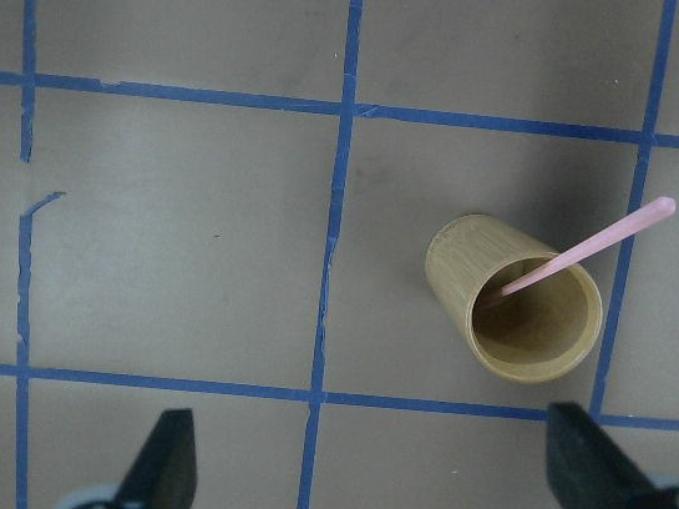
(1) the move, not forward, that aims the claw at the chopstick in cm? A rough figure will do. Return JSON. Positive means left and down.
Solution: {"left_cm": -13, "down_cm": -2}
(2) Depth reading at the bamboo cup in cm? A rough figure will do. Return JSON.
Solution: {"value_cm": 43}
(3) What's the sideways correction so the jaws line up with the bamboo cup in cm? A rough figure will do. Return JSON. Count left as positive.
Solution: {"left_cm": -13}
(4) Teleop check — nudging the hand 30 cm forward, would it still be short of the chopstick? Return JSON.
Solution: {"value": false}
